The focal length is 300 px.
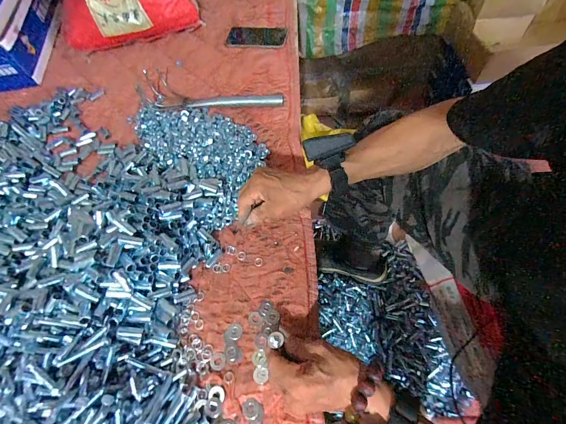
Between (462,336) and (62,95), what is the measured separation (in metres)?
0.959

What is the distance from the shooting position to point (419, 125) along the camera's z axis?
400 mm

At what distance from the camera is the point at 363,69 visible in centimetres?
117.2

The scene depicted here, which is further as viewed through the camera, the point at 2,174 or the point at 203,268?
the point at 2,174

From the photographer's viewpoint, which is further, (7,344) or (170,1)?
(170,1)

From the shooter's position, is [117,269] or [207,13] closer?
[117,269]

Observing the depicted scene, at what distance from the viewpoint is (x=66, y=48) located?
2.381ft

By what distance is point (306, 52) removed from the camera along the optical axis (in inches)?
41.70

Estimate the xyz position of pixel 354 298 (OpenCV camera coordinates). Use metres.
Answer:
(0.197, 0.238, 0.816)

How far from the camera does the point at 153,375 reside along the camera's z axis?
381 mm

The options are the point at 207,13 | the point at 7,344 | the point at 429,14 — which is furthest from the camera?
the point at 429,14

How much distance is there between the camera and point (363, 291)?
0.832m

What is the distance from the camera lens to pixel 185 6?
73.9 centimetres

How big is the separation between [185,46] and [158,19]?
0.260 ft

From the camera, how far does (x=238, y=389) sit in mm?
382

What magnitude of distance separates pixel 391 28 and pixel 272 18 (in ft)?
1.649

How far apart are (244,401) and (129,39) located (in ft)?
2.666

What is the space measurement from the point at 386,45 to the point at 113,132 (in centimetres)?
97.0

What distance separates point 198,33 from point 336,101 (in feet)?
2.120

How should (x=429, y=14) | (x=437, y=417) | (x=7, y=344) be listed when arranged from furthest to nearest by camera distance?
(x=429, y=14)
(x=437, y=417)
(x=7, y=344)

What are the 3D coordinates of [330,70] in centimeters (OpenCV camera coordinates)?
(19.1, -57.0, 118.9)

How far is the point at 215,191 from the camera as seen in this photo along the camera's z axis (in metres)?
0.502

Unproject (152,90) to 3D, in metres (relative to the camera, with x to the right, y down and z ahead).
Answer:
(-0.291, -0.270, 0.655)
